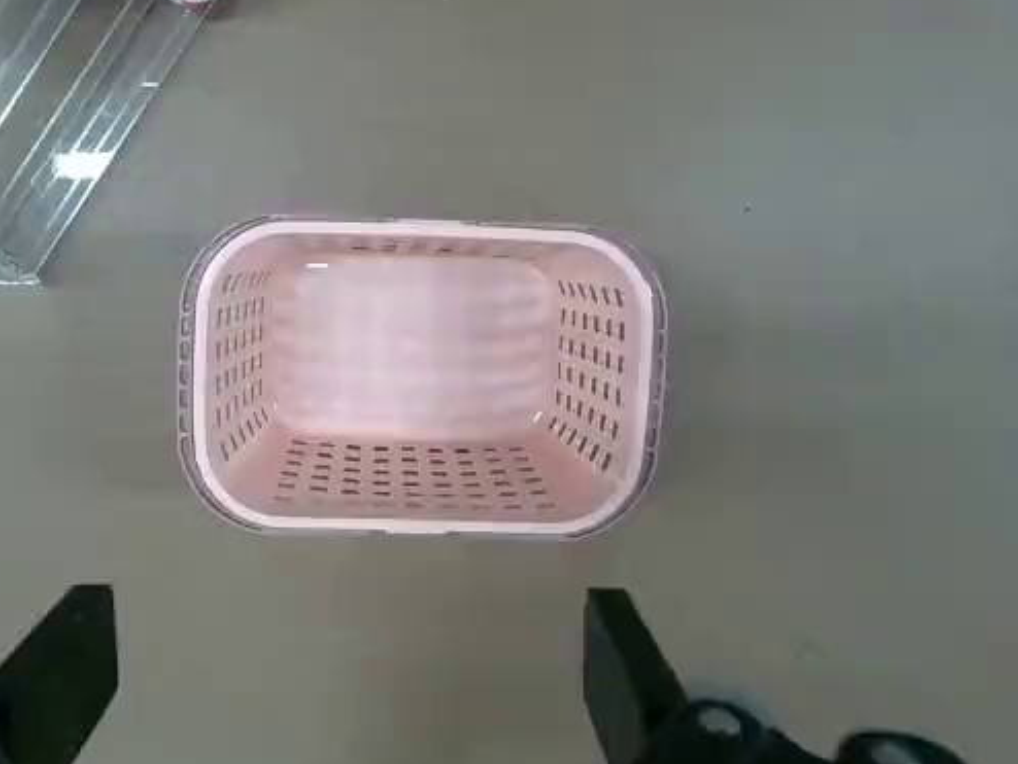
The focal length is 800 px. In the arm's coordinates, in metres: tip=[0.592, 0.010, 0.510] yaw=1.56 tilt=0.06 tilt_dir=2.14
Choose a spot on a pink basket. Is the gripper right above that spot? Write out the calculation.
Pink basket: pixel (427, 478)
Where the gripper would land: (365, 345)
Error right in the image: about 0.046 m
Error up in the image: about -0.092 m
Image right, in the arm's axes = (cos(yaw), sin(yaw)) = (cos(1.56), sin(1.56)) = (0.011, 1.000)
Image up, in the arm's axes = (-sin(yaw), cos(yaw)) = (-1.000, 0.011)
Move = error right * image right + error up * image up = 0.046 * (0.011, 1.000) + (-0.092) * (-1.000, 0.011) = (0.093, 0.045) m
Goal = tip + move = (0.592, 0.010) + (0.093, 0.045) = (0.685, 0.055) m
Distance to move = sqrt(0.093^2 + 0.045^2) = 0.103 m
Lined up (within 0.02 m)? 0.103 >= 0.02, so no
